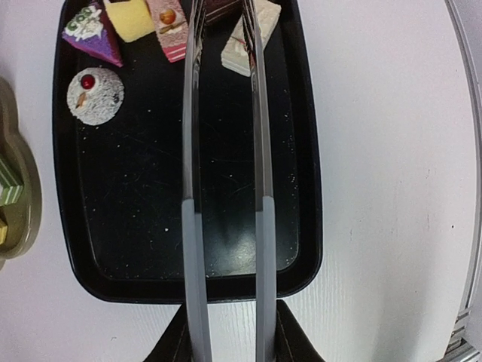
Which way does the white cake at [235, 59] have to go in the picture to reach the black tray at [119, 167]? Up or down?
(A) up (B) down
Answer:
B
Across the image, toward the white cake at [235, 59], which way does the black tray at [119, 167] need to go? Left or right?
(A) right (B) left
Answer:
A
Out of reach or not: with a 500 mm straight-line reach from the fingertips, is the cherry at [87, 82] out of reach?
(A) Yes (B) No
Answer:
B
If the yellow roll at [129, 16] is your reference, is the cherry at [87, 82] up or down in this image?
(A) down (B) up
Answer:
A
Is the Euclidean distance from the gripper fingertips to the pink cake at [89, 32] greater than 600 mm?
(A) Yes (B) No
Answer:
B
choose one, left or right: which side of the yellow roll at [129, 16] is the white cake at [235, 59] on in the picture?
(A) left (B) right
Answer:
B
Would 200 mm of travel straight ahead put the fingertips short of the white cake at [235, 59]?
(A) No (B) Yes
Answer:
A
